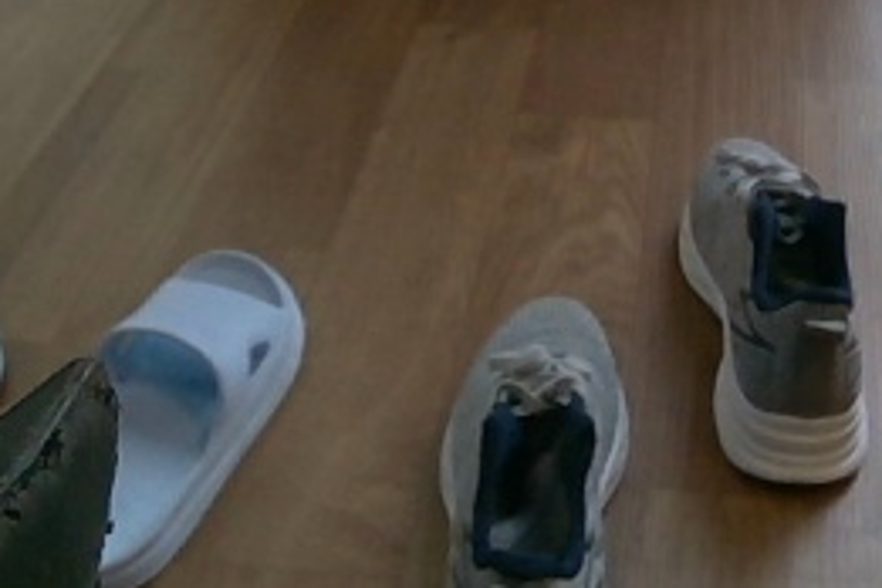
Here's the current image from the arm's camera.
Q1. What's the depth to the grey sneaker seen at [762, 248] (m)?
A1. It's 0.725 m away.

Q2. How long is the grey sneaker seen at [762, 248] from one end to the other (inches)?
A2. It comes to about 8.2 in.

